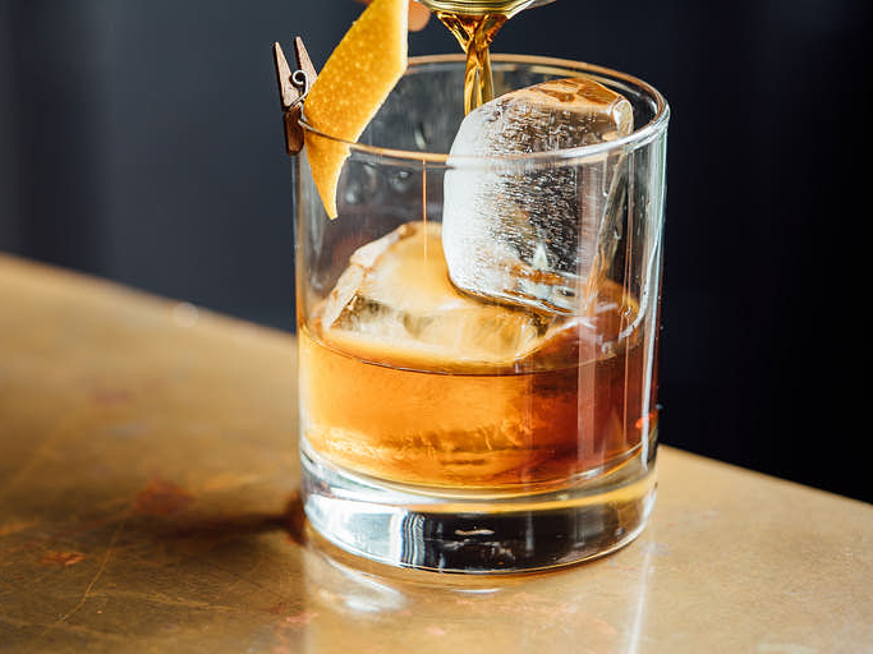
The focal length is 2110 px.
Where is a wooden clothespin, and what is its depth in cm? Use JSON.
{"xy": [293, 92], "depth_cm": 47.9}
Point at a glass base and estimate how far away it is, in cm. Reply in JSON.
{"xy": [479, 519], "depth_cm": 46.0}
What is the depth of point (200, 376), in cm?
59.1
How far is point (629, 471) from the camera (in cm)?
47.6
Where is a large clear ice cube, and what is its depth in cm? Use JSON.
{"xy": [536, 196], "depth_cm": 44.5}
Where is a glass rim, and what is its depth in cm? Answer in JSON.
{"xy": [519, 157], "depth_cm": 43.9}
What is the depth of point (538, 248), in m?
0.450
